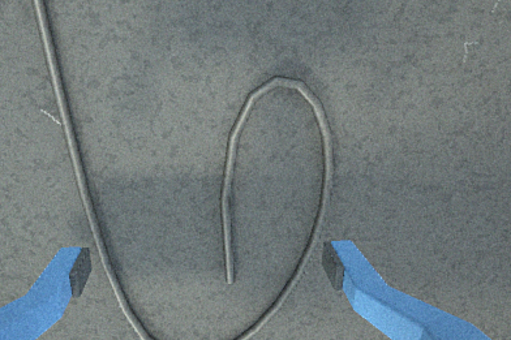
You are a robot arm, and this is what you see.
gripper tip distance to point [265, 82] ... 0.07 m.
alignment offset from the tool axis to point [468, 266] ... Right 0.12 m and down 0.03 m.
